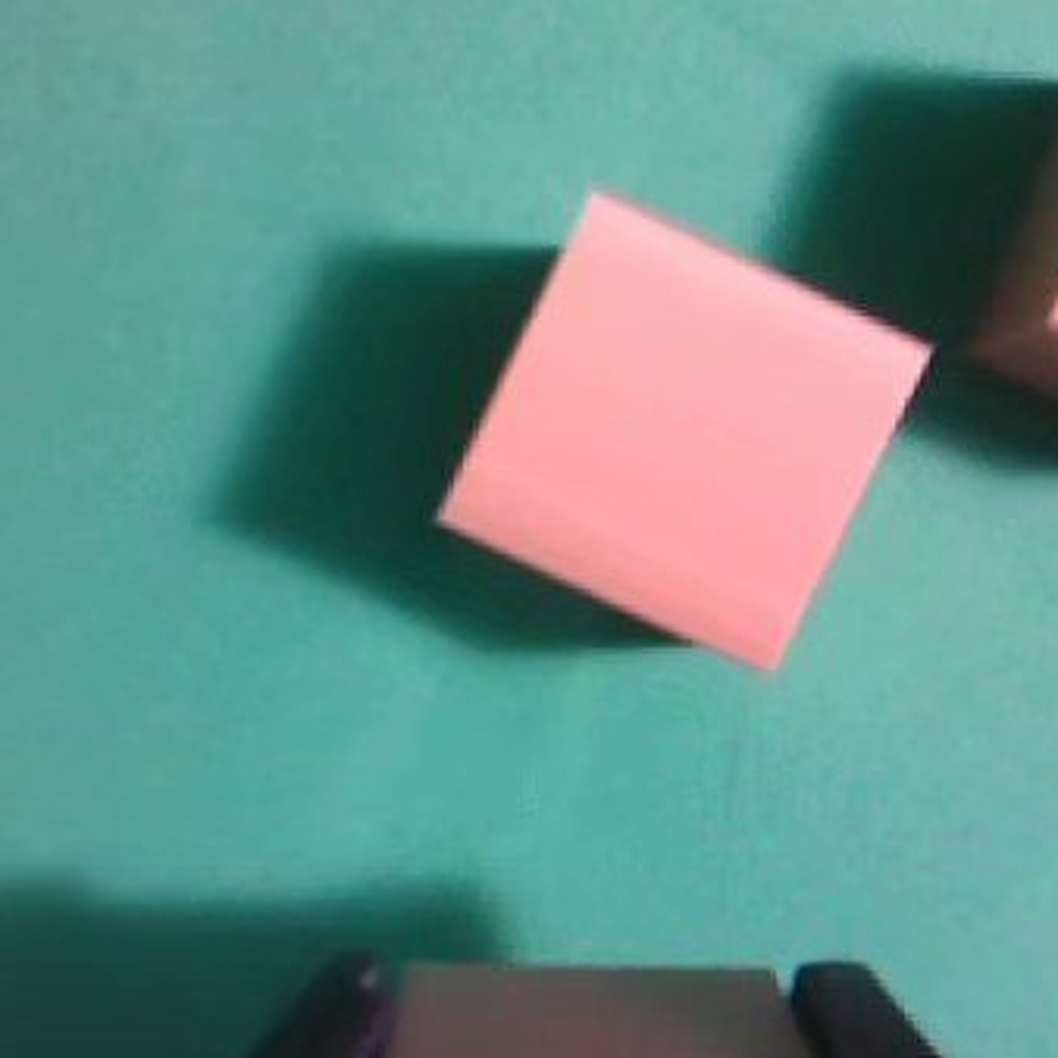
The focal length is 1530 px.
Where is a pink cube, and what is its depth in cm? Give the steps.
Position in the image: (693, 417)
Opposite edges: (513, 353), (849, 513)
Size in the image = √((849 − 513)² + (513 − 353)²) = 372 px
Actual size ≈ 3.0 cm
Distance = focal length × actual size ÷ size in the image = 1530 × 3.0 ÷ 372 = 12.3 cm
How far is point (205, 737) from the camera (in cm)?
15.2
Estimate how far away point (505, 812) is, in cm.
15.5
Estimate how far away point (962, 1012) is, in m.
0.16
